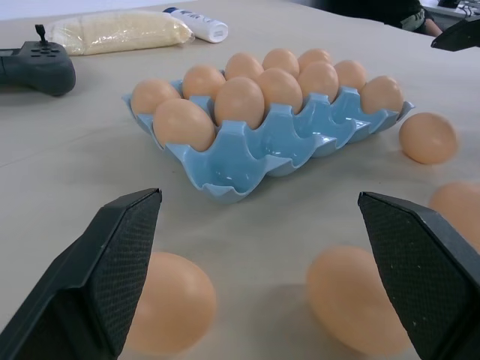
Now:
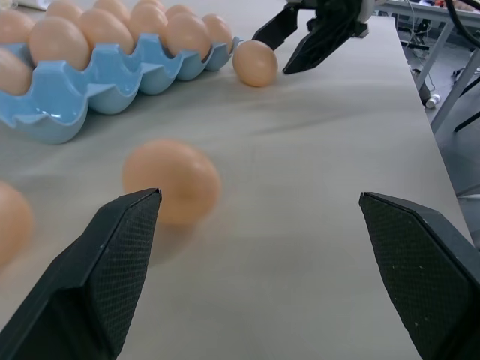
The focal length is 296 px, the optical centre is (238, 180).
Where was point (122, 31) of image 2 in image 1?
[295, 90]
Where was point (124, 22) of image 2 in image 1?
[293, 76]
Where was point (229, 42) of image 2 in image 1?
[399, 109]
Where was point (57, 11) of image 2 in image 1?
[240, 67]
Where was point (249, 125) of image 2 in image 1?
hidden
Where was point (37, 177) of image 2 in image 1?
[209, 241]
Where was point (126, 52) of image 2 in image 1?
[295, 111]
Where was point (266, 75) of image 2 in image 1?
[439, 154]
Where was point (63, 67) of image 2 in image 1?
[243, 130]
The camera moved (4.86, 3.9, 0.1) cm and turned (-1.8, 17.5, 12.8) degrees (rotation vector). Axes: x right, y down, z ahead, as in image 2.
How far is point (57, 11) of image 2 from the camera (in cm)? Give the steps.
Same point in image 1: (240, 67)
Lens distortion: small
Without the rotation = (240, 67) rotated by (1.8, -17.5, -12.8) degrees = (118, 62)
Shift in x = 118 - 57 = 61 px
Pixels from centre = 118 - 238 = -120 px
Depth = (focal length * move right - pixels from centre * move ahead) / shift = (296 * 4.86 - (-120) * 0.1) / 61 = (1438.56 - (-12)) / 61 = 1450.56 / 61 = 23.8 cm
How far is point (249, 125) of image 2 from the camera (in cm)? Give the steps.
Same point in image 1: hidden, so can't triangulate
Estimated depth ≈ 21.3 cm
